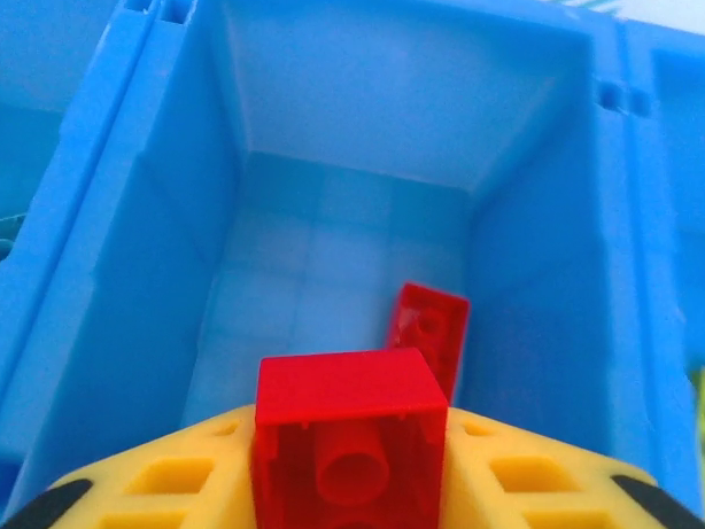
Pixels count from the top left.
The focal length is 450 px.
The range from the camera to the surface at (x=123, y=172) is 0.12 meters.
distance from the surface at (x=576, y=194) to the surface at (x=480, y=189) is roughly 0.09 meters
Along the camera's viewing axis, the surface at (x=480, y=189) is 0.24 meters out.
When the surface at (x=279, y=84) and the surface at (x=588, y=18) are compared by distance to the camera, the closer is the surface at (x=588, y=18).
